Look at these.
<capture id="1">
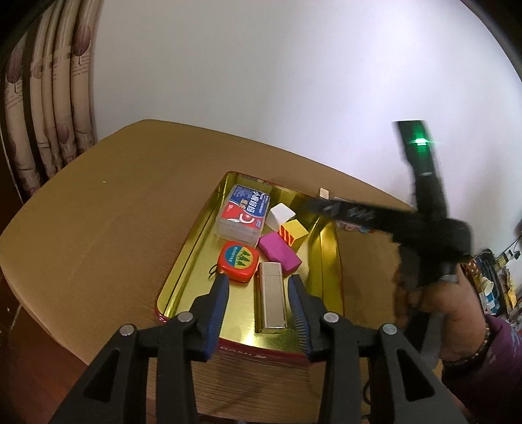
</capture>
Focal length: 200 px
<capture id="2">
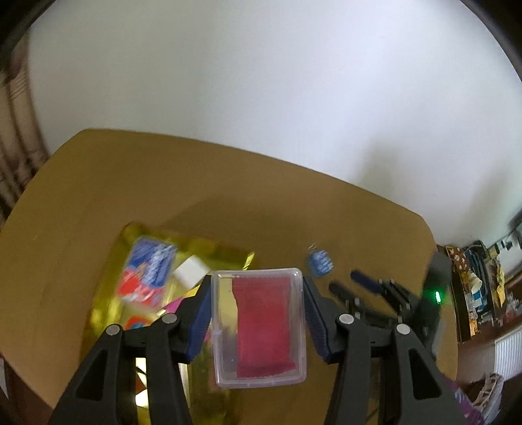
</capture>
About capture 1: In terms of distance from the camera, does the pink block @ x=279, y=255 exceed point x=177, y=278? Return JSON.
{"estimate": true}
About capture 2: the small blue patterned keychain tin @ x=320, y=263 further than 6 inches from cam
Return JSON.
{"estimate": true}
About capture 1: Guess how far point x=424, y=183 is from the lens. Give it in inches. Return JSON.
{"estimate_in": 4.1}
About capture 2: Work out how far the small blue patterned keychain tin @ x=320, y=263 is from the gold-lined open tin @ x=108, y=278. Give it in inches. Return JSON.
{"estimate_in": 13.5}
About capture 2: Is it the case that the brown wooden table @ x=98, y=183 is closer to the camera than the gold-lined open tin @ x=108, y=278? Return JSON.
{"estimate": false}
